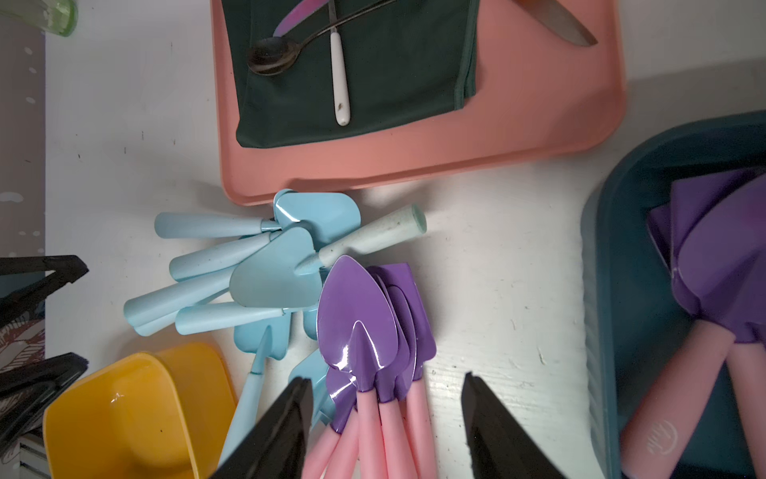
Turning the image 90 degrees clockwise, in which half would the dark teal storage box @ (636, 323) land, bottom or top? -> bottom
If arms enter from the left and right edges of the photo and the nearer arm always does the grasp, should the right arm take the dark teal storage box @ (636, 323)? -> yes
